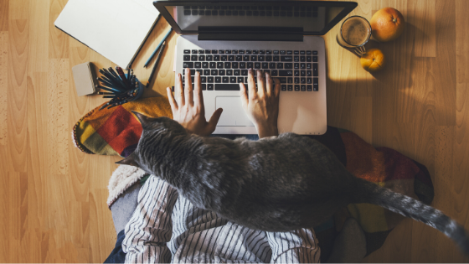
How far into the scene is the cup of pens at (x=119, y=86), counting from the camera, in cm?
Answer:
72.9 centimetres
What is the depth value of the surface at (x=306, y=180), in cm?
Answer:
53.9 centimetres
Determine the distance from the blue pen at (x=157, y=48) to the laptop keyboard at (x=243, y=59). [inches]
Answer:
9.5 inches
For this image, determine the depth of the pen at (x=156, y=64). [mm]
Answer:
766 millimetres
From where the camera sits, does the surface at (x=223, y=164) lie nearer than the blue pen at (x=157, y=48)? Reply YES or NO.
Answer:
YES
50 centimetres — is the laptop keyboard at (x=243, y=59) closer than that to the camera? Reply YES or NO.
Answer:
NO
